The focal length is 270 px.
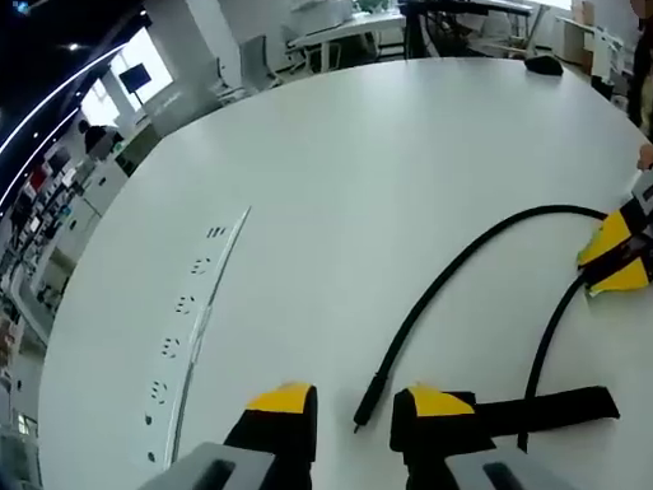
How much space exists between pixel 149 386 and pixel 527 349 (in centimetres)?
30.0

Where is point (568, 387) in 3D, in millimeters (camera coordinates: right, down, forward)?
(136, 81, 89)

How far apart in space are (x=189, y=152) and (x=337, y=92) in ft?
1.100

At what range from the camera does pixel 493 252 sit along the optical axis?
6.29 inches

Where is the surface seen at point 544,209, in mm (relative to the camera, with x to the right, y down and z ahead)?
(170, -31, 159)

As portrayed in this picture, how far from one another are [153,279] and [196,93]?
6.818ft

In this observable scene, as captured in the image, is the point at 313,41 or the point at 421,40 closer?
the point at 421,40

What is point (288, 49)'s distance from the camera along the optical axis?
10.228 feet

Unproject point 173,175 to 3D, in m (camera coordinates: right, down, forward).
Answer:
(-0.305, -0.140, 0.458)

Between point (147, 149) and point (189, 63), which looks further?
point (189, 63)

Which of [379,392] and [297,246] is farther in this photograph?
[297,246]

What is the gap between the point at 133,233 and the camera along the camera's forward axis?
0.380 m

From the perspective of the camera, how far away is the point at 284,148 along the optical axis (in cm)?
34.3

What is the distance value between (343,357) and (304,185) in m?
0.178

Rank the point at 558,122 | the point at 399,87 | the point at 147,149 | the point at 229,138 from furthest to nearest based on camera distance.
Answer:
the point at 147,149 > the point at 229,138 > the point at 399,87 > the point at 558,122

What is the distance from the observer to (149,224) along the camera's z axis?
0.368 meters

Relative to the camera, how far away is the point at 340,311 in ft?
0.571

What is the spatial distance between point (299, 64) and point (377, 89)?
3.735 meters

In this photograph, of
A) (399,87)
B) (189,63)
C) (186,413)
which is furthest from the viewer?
(189,63)

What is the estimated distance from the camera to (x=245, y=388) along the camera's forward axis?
0.161m

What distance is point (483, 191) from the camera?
19.4 centimetres

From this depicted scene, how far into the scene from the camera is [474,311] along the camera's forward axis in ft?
0.467

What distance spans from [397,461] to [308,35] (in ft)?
7.078
